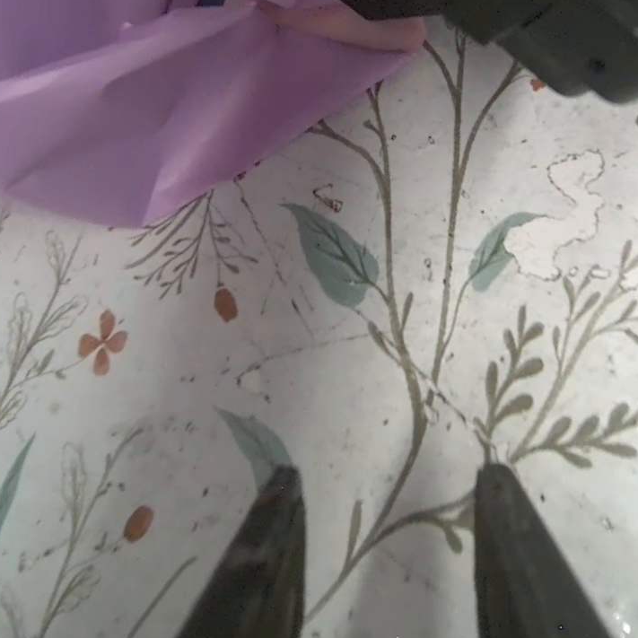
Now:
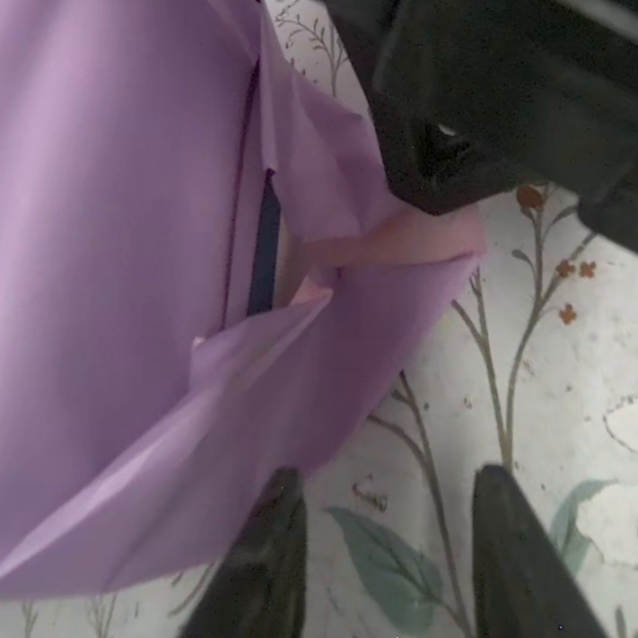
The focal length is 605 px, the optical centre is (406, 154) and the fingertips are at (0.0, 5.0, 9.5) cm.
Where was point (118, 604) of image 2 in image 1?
[79, 253]
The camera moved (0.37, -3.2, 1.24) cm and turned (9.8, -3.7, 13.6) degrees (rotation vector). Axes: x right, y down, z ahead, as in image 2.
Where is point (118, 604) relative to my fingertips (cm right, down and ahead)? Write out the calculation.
In image 1: (79, 253)
Lens distortion: small, but non-square pixels can throw off triangulation
Estimated depth ≈ 14.9 cm
Right of the camera ≈ -7.1 cm
Down from the camera ≈ 10.4 cm
From the fingertips = (right, down, depth) − fingertips = (-7.1, 10.4, 14.9) − (0.0, 5.0, 9.5) = (-7.1, 5.4, 5.4) cm
Between the fingers? no
